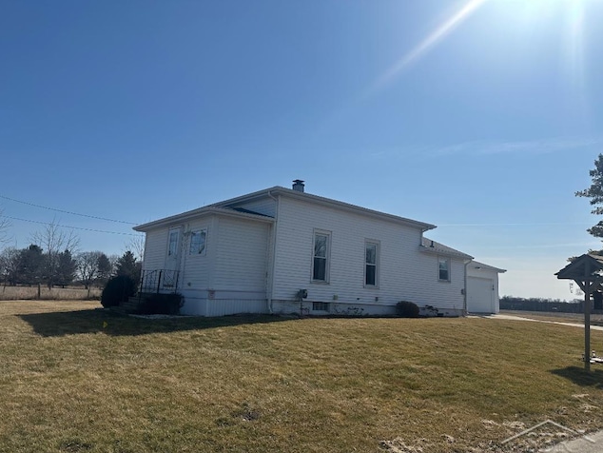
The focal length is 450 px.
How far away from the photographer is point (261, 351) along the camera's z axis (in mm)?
8543

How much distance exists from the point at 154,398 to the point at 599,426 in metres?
5.99

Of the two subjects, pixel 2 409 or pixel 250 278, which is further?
pixel 250 278

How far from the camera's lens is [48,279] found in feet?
140

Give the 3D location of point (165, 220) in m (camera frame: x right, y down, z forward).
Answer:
(-5.03, -0.23, 16.70)

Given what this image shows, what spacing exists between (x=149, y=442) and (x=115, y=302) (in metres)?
12.7

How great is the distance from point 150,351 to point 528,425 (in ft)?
19.9

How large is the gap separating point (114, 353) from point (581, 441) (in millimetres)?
7084

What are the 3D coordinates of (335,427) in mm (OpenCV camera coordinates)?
(387, 2308, 5193)

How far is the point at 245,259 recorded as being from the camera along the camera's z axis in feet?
48.1

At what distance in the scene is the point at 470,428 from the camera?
5.60 meters

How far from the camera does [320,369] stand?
753 cm

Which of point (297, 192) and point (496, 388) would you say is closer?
point (496, 388)

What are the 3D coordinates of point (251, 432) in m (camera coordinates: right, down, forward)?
(-0.54, 2.21, 4.86)

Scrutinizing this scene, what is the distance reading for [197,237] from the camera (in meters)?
15.0

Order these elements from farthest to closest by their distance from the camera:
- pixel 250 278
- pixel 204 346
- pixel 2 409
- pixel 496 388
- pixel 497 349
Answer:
pixel 250 278, pixel 497 349, pixel 204 346, pixel 496 388, pixel 2 409

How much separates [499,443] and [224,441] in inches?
125

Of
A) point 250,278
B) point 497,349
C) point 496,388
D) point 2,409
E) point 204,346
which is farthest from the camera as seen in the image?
point 250,278

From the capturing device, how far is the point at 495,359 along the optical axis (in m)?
9.56

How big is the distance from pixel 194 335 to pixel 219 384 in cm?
356

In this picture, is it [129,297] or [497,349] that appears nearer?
[497,349]

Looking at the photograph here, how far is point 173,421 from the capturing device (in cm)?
493

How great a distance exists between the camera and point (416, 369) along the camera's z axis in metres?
7.98
